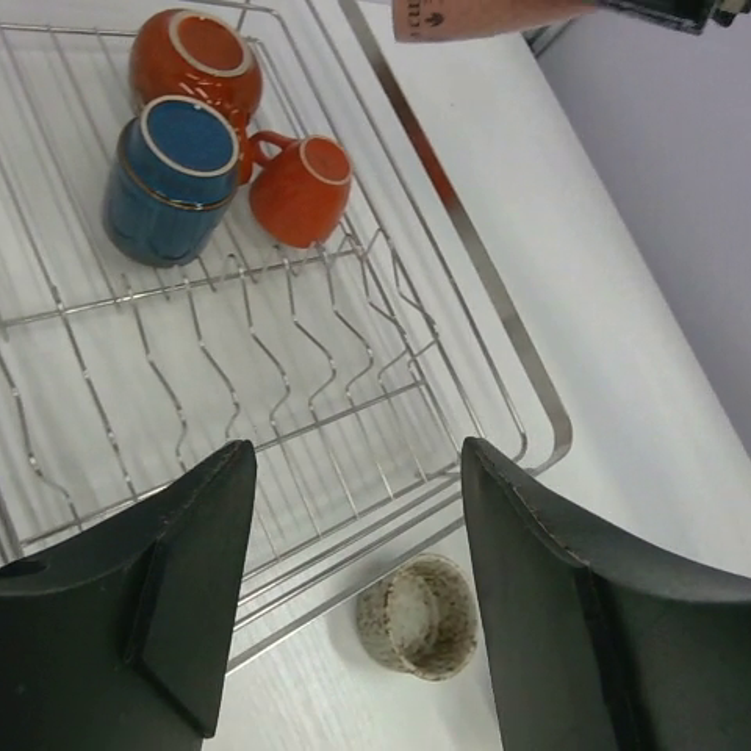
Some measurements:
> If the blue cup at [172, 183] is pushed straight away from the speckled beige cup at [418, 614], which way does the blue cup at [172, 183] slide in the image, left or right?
left
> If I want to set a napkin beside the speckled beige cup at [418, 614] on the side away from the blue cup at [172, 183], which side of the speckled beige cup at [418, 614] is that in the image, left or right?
right
